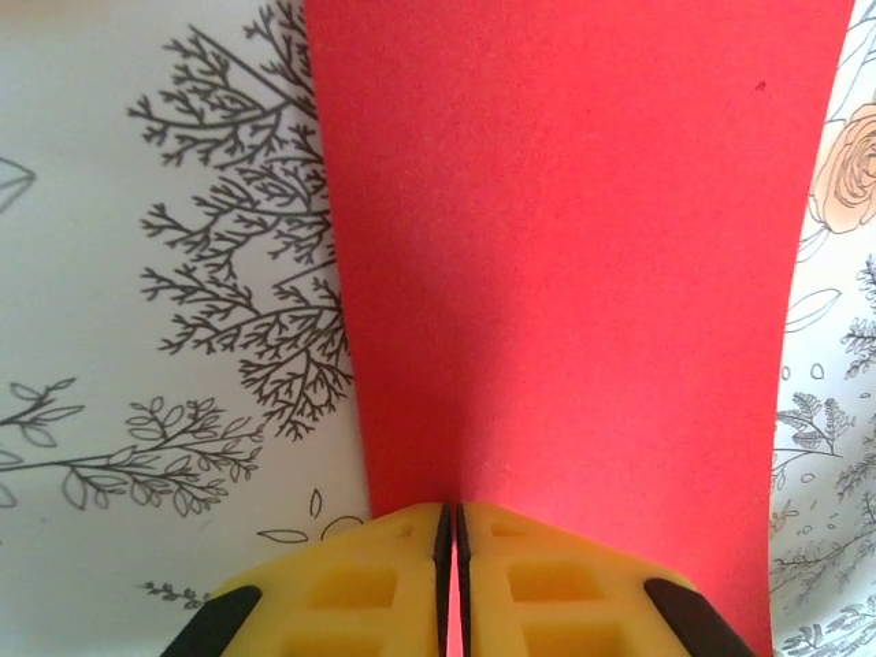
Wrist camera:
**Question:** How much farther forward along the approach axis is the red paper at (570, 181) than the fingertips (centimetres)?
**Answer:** 1.1 centimetres.

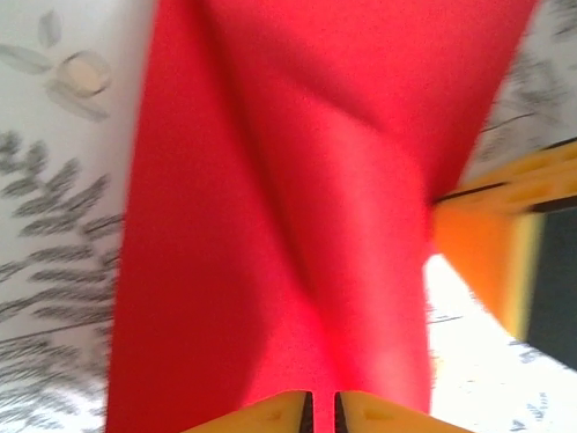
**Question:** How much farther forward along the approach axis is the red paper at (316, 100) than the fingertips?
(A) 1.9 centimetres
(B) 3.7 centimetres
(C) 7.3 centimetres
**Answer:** (B)

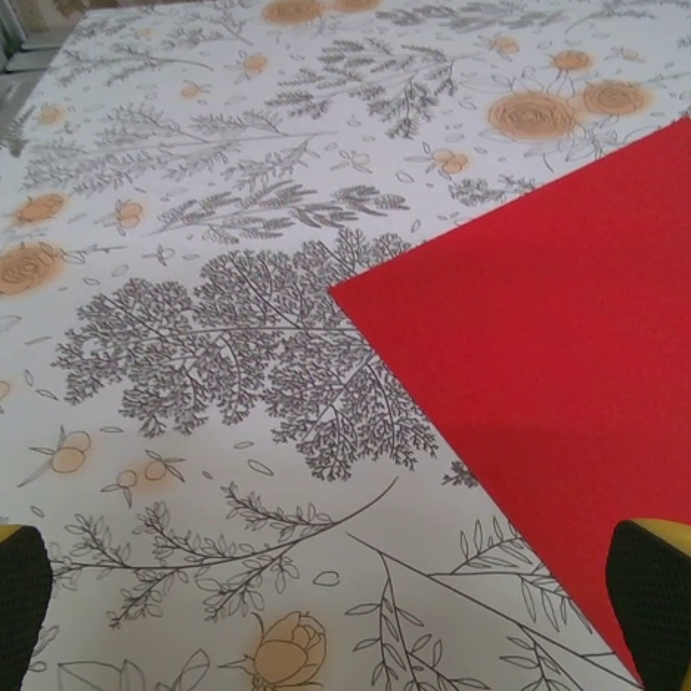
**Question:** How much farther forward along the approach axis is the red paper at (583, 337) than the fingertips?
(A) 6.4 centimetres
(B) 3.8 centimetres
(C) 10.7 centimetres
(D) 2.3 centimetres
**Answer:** (C)

